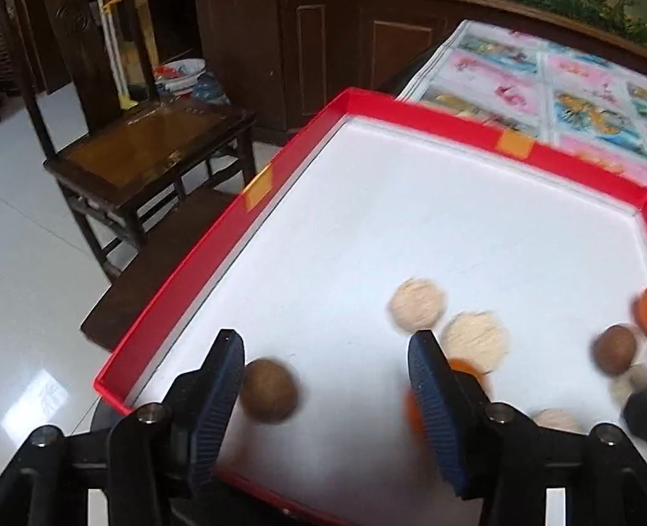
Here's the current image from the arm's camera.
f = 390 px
Seen from the camera, the wooden chair at 148,145 lies at a depth of 31.9 inches.
The distance between the lens and the floral cloth at 583,95 is 15.9 inches.
The red-rimmed white tray at 179,278 appears at a camera distance of 5.9 inches.
